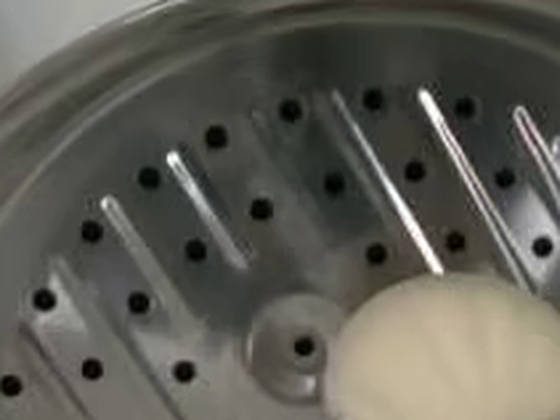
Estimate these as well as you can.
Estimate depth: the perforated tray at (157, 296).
269 mm.
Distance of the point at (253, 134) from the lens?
About 261 mm from the camera.
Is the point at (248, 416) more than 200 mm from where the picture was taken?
yep
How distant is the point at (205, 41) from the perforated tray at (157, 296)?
The distance is about 77 mm.
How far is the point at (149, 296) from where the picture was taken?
I'd estimate 269 mm.
